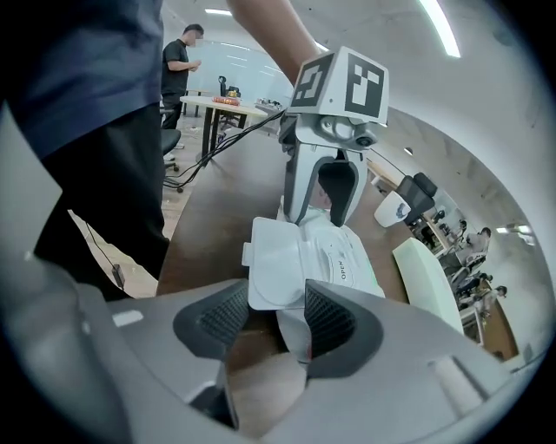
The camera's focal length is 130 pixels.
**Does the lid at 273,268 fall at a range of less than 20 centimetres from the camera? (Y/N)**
Y

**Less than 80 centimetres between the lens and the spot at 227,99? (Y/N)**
N

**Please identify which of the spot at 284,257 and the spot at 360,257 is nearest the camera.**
The spot at 284,257

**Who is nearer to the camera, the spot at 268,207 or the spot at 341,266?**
The spot at 341,266

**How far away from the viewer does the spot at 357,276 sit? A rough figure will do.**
About 13 centimetres

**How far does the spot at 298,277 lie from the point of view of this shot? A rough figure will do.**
About 11 centimetres

